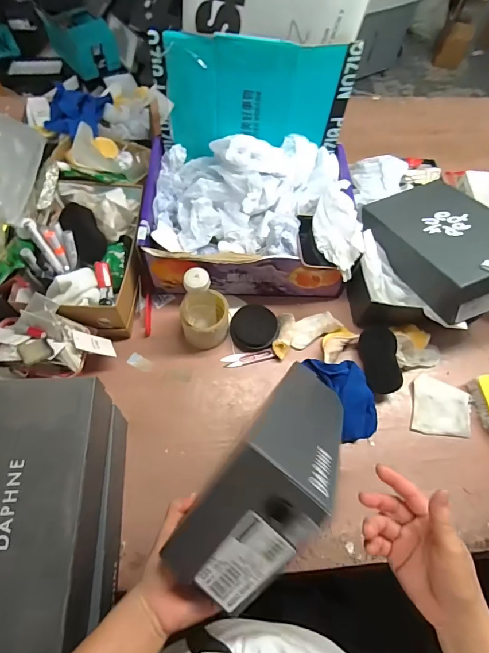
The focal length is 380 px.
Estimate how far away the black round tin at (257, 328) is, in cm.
73.9
